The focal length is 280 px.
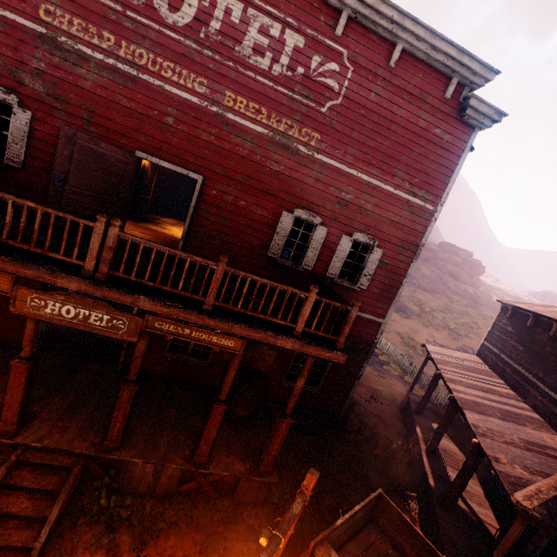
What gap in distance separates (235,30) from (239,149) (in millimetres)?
2724

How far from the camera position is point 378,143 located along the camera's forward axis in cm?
812

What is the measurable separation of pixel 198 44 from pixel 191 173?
303cm

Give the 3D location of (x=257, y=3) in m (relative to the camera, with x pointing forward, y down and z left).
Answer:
(6.82, -6.75, 0.52)

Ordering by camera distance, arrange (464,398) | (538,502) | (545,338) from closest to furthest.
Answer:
(538,502)
(464,398)
(545,338)

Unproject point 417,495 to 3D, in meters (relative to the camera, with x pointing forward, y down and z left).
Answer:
(9.50, 7.41, -4.74)

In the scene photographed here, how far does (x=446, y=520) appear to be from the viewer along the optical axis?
25.1 ft

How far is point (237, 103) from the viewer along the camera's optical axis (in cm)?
731

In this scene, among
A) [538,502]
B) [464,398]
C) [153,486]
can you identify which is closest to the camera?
[538,502]

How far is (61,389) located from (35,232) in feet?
15.5

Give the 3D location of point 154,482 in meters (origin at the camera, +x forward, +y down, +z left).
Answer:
(6.41, 4.70, 2.86)

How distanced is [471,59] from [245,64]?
6.15 metres

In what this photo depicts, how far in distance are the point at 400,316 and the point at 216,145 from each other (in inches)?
1208

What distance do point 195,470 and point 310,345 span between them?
4.10 metres

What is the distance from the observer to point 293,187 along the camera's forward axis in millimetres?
8047

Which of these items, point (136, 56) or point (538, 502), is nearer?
point (538, 502)

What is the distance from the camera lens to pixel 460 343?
99.8 ft

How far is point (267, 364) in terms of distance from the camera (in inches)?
369

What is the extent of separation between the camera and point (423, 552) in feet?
20.1

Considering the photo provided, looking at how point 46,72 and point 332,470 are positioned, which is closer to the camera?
point 46,72

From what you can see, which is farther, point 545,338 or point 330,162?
point 545,338

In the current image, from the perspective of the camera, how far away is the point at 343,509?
7707mm

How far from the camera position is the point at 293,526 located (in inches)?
181
